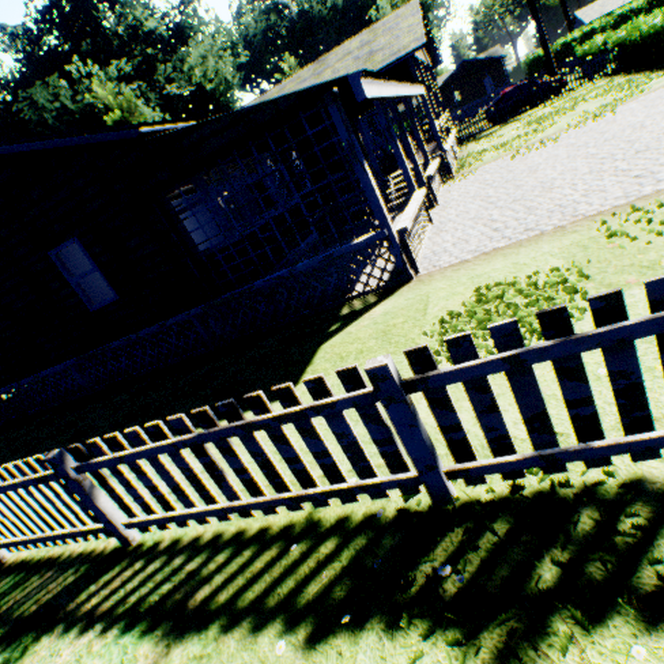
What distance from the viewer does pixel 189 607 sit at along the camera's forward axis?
357 cm

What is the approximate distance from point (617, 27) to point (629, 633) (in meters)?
69.9

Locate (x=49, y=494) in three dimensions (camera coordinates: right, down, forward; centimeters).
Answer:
(-307, 178, 487)

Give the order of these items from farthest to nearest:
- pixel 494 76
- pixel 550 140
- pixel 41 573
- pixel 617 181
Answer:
pixel 494 76, pixel 550 140, pixel 617 181, pixel 41 573

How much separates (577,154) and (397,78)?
517cm

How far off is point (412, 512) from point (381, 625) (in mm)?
803

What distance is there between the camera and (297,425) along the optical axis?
11.1 ft

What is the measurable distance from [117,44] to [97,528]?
52447 millimetres

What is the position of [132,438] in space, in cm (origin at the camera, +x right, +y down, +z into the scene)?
(-179, 97, 401)

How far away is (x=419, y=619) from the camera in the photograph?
2589mm

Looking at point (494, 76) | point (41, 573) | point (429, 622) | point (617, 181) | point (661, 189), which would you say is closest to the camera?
point (429, 622)

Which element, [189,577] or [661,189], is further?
[661,189]

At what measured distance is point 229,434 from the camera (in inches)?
141

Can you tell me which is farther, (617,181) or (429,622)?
(617,181)

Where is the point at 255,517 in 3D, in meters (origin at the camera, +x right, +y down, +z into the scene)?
(-0.72, 1.78, 4.19)

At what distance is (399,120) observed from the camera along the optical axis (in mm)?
12440

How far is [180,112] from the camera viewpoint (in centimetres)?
4814

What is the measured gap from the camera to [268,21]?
80.5 m

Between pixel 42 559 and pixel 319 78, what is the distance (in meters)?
18.7

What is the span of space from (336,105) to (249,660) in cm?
733

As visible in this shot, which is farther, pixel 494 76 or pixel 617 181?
pixel 494 76

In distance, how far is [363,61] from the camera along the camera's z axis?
1639 centimetres

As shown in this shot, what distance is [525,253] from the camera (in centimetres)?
681
